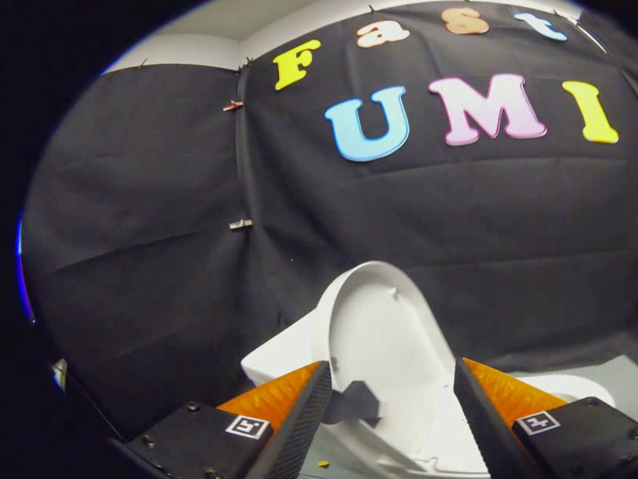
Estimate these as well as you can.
From the lens, point column 196, row 244 is about 103.4 centimeters away.
Point column 254, row 239 appears at a camera distance of 121.3 centimeters.
Seen from the camera, point column 472, row 226 lies at a depth of 67.2 centimeters.
From where the picture was taken, point column 497, row 298 is about 64.9 centimeters away.
The camera sees point column 352, row 236 at a depth of 92.3 centimeters.
Point column 598, row 291 has a depth from the camera of 42.1 centimeters.
